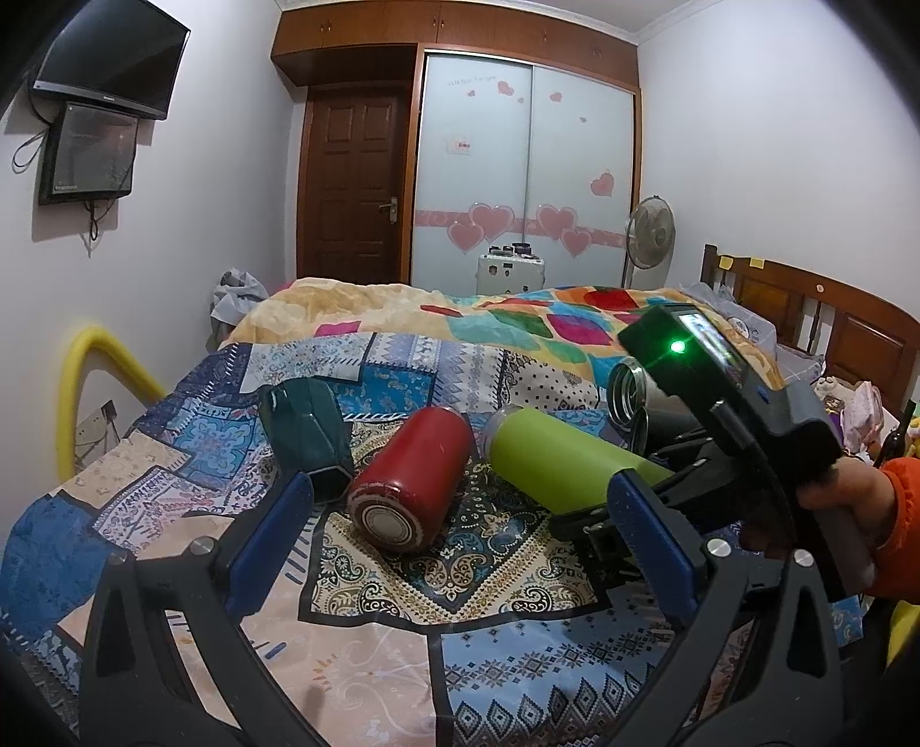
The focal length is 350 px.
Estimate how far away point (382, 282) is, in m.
2.71
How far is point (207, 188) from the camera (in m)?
1.24
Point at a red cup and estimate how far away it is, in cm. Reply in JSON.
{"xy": [407, 483], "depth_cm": 19.3}
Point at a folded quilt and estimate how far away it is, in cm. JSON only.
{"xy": [403, 311], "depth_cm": 70.7}
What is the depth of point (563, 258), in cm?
217.7
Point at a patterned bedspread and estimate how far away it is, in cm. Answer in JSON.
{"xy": [356, 643], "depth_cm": 13.5}
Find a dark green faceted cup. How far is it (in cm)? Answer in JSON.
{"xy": [306, 435], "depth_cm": 23.6}
